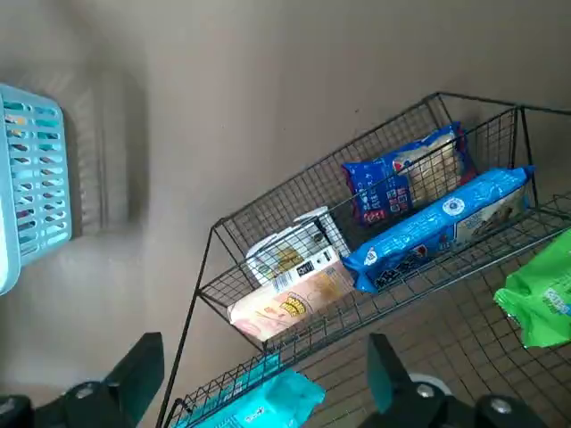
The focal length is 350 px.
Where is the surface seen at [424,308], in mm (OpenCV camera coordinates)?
(242, 163, 605)

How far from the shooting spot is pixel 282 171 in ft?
1.906

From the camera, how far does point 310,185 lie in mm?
583

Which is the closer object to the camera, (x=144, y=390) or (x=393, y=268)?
(x=144, y=390)

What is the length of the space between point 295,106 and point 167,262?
0.357 metres

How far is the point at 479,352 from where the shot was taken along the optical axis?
24.28 inches

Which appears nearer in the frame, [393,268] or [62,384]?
[393,268]

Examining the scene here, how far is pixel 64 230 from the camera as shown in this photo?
58.9 centimetres

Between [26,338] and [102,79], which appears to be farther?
[26,338]

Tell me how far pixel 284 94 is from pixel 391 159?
0.654ft

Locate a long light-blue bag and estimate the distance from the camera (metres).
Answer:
(442, 228), 0.383 metres

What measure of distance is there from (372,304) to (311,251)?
15.7 cm

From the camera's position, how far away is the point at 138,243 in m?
0.625

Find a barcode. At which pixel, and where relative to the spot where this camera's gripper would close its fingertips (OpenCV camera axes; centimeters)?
(281, 282), offset (0.2, 2.5, 25.9)

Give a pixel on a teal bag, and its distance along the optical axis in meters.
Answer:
(267, 401), 0.236 meters

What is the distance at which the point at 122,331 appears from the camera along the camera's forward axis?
2.174 ft

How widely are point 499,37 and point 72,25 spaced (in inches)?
26.46

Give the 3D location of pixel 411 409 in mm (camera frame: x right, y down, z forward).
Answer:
(32, 49, 87)

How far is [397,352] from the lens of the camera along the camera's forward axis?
24.67 inches

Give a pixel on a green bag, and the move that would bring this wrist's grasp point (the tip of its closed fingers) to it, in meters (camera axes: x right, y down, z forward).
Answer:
[541,299], offset (0.163, -0.004, 0.053)

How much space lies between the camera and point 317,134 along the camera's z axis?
0.565 m

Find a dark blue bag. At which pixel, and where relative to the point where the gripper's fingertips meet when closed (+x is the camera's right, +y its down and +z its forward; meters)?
[405,183], offset (0.185, -0.103, 0.357)
